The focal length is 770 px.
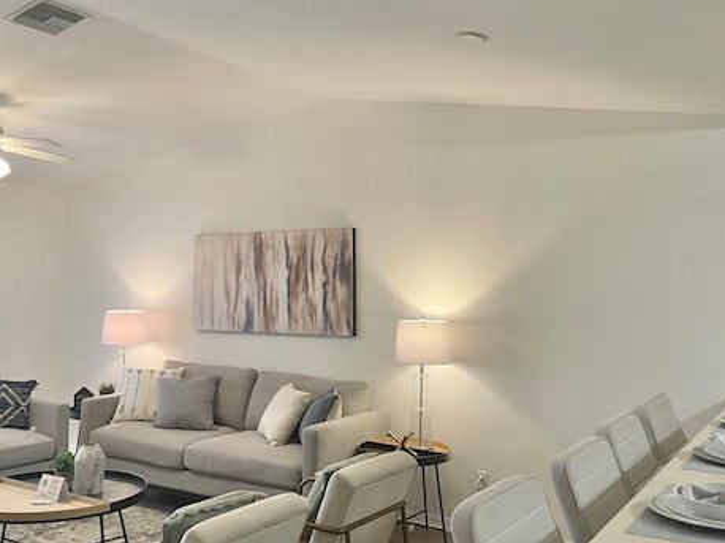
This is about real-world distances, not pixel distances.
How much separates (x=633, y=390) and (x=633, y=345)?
0.79 ft

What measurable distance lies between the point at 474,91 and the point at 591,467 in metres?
2.48

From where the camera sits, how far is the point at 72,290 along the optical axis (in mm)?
6985

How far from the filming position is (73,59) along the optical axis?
4113mm

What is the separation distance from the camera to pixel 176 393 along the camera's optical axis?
5.48 metres

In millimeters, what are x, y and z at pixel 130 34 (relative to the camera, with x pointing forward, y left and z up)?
(3850, 1184, 1213)

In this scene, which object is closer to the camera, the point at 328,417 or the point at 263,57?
the point at 263,57

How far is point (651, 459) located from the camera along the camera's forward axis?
286 centimetres

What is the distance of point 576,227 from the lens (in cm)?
447

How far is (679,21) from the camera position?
2.28 meters

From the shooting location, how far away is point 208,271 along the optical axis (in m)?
6.01

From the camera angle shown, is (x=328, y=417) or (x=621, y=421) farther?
(x=328, y=417)

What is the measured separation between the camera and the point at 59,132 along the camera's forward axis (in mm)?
5533

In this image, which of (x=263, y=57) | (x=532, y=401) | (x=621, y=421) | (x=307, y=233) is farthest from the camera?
(x=307, y=233)

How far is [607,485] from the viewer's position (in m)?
2.39

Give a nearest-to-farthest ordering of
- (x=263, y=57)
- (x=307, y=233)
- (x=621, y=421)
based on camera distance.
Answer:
(x=621, y=421), (x=263, y=57), (x=307, y=233)

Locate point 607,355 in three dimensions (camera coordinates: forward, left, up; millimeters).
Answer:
(4360, -1358, -465)

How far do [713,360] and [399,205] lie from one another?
2.10 m

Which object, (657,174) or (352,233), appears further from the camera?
(352,233)

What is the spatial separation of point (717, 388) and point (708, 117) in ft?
4.58

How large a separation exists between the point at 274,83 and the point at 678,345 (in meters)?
2.86

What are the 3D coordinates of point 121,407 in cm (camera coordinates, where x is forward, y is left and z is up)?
(575, 182, -103)

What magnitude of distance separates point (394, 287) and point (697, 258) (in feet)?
6.11
